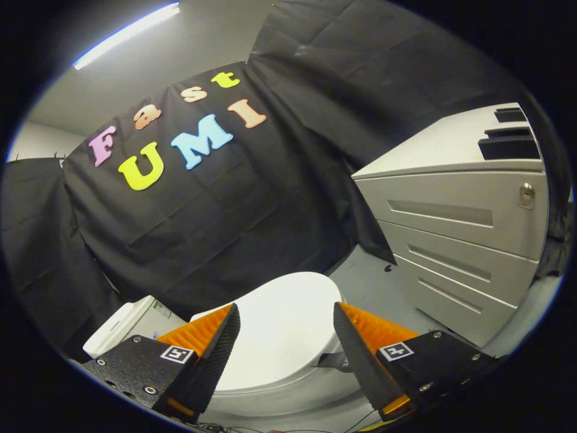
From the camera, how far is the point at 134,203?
96.2 centimetres

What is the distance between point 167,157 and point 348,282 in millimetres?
1374

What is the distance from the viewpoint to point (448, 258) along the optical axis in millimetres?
237

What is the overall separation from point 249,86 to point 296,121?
0.582 m

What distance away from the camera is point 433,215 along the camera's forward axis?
0.232m

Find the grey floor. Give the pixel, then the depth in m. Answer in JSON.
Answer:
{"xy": [374, 288], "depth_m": 0.718}

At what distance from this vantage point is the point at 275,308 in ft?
1.084

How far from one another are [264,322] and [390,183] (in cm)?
35.3

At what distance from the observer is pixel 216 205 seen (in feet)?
3.585

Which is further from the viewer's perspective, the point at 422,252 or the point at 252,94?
the point at 252,94

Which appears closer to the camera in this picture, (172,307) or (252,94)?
(172,307)

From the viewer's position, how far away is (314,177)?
4.072 ft

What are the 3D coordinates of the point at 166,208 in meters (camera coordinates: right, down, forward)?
(-0.730, -0.060, 1.024)

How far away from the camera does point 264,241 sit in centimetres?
110.2

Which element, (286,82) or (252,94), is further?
(252,94)

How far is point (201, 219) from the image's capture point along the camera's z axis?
1.062 metres

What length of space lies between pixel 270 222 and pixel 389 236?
0.794 metres

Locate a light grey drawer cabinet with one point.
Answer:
(464, 240)

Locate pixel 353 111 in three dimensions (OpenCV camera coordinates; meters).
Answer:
(0.336, -0.631, 0.850)
